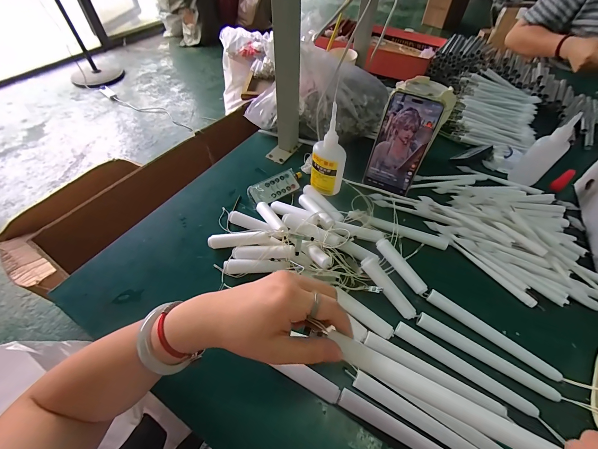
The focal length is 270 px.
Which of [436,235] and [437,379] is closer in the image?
[437,379]

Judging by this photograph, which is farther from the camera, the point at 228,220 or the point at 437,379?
the point at 228,220

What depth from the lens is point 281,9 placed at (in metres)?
0.379

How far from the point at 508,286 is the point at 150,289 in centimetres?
49.0

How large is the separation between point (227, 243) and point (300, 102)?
0.294 m

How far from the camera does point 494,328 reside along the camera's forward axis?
13.41 inches

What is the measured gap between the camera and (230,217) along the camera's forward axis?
431 millimetres

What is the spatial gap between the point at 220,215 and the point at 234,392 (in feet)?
0.842

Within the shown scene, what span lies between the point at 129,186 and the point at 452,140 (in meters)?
0.832

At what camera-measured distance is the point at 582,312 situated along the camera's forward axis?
0.355m

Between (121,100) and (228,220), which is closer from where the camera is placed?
(228,220)

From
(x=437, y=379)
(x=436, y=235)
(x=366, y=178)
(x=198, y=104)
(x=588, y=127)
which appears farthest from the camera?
(x=198, y=104)

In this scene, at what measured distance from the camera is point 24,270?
883 millimetres

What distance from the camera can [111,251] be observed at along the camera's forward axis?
39.6cm

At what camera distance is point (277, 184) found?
47.8 centimetres

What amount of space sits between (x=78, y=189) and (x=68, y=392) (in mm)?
1130

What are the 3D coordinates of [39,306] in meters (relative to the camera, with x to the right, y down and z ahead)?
(-1.064, 0.336, 1.120)

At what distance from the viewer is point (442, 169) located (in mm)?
535

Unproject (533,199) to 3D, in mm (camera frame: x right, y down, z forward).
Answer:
(386, -41, 451)

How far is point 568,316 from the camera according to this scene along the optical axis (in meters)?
0.354

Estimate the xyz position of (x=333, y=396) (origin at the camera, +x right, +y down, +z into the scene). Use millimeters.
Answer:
(36, 179, 285)

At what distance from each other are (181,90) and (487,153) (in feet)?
8.059

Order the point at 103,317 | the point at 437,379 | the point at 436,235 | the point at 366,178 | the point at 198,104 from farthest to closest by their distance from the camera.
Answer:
the point at 198,104
the point at 366,178
the point at 436,235
the point at 103,317
the point at 437,379
